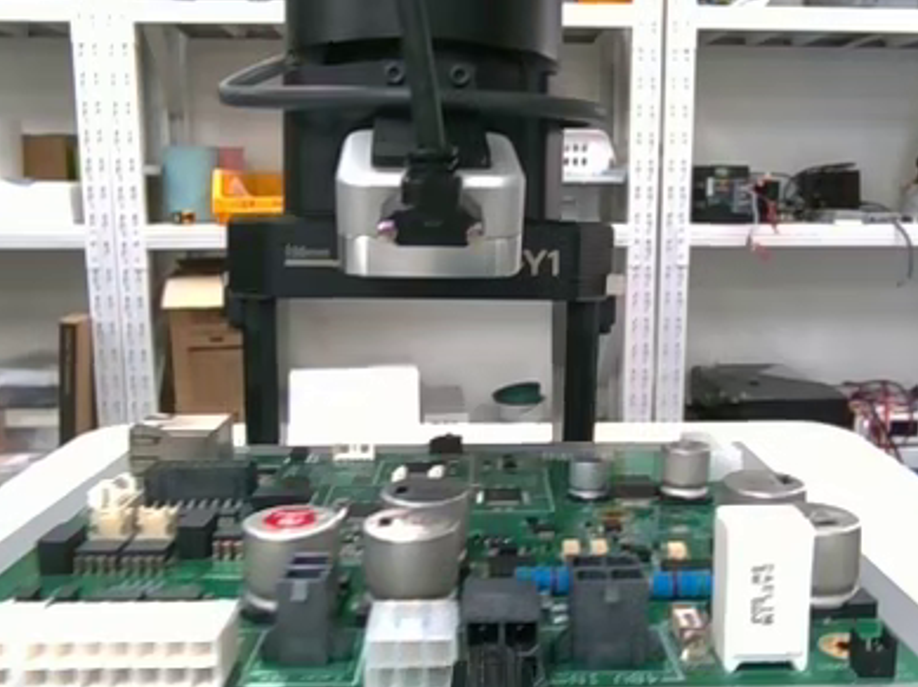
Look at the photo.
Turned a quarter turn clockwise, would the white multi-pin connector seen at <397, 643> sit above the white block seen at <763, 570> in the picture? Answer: yes
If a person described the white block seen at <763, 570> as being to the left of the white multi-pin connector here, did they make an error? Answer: yes
